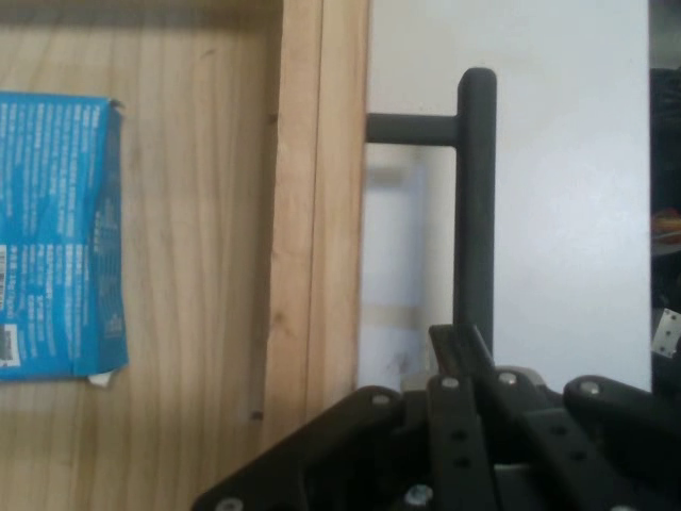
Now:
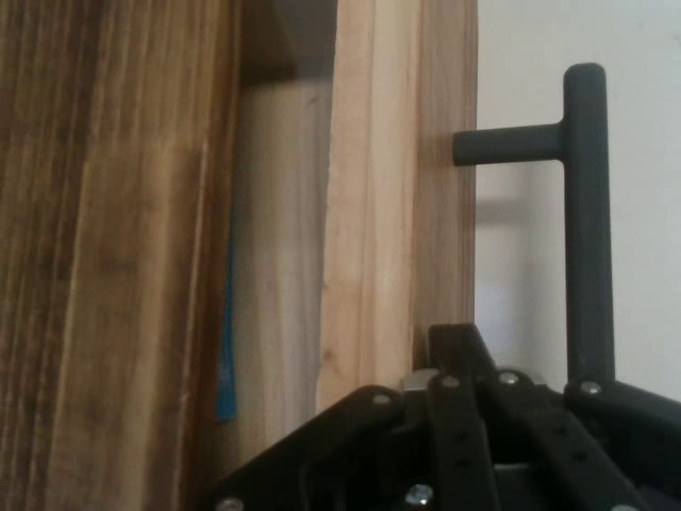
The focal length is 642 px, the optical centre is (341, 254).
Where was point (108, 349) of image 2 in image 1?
out of view
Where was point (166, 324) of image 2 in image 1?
out of view
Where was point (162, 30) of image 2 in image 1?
out of view
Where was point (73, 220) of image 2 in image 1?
out of view
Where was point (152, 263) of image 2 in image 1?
out of view
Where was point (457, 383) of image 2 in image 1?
on the gripper
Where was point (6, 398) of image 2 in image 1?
out of view
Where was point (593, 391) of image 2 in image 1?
on the gripper
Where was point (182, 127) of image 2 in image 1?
out of view
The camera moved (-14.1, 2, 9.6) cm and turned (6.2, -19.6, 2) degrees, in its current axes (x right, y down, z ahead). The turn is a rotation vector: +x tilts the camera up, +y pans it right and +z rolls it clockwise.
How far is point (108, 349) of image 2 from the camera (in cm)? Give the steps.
In image 1: out of view, so can't triangulate
Depth by eye: about 21.6 cm
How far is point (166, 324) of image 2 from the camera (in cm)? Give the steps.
In image 1: out of view, so can't triangulate
Depth by eye: about 20.9 cm
